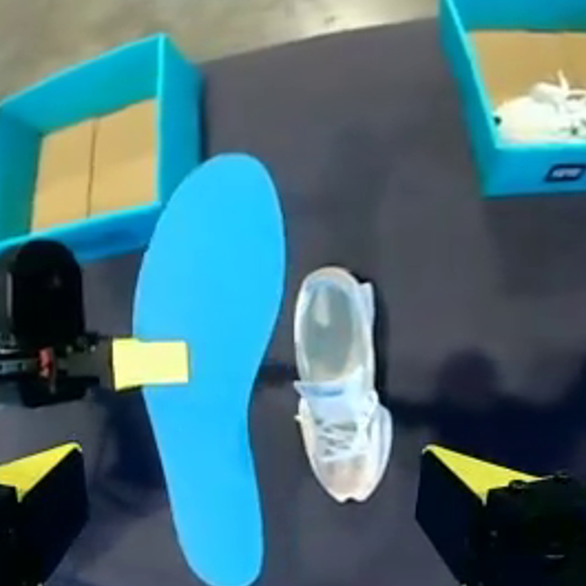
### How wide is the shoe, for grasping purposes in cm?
7.9 centimetres

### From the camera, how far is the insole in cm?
24.3 centimetres

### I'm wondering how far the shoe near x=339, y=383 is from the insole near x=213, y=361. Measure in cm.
22.3 centimetres

